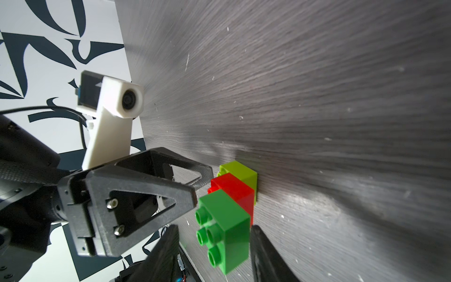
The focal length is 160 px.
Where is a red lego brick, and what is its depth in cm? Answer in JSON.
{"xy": [238, 191], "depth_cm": 11.6}
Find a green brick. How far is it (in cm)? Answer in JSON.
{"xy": [223, 219], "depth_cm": 9.0}
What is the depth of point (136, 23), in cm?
37.1
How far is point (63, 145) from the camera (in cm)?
51.8
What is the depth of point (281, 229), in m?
0.13
